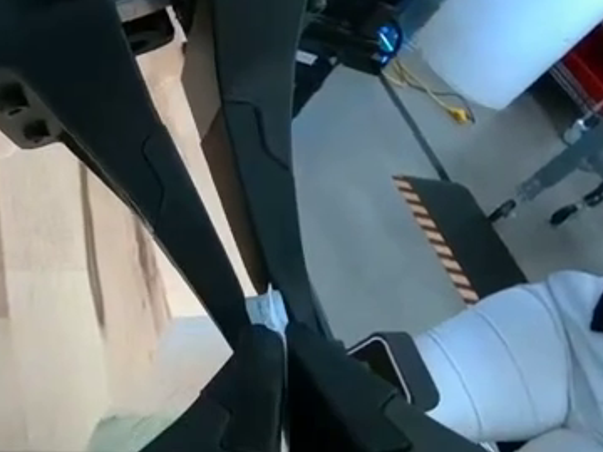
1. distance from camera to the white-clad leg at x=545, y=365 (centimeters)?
Roughly 72.1 centimeters from the viewpoint.
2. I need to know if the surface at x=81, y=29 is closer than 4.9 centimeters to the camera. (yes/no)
No.
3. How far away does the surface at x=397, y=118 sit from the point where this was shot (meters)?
2.664 meters.
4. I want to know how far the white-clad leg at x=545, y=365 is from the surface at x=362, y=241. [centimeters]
Around 114.5 centimeters, point to point.
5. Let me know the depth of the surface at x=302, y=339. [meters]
Maybe 0.094 meters.
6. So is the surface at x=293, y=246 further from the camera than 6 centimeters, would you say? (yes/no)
Yes.
